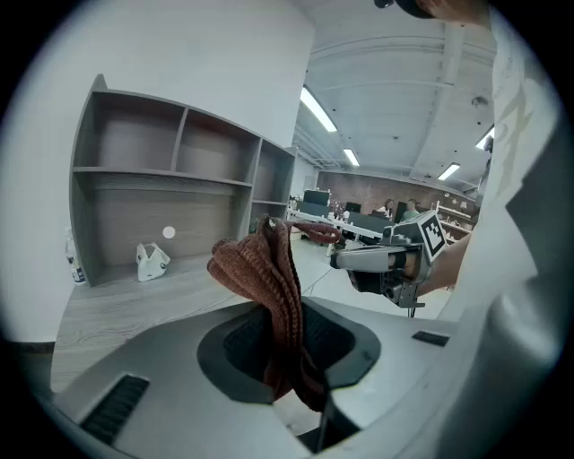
[INFO] the cloth @ [262, 274] depth value: 8.7 cm
[INFO] the surface at [268, 186] depth value: 80.7 cm
[INFO] the surface at [215, 154] depth value: 51.4 cm
[INFO] the surface at [262, 110] depth value: 60.1 cm
[INFO] the surface at [309, 205] depth value: 288.2 cm
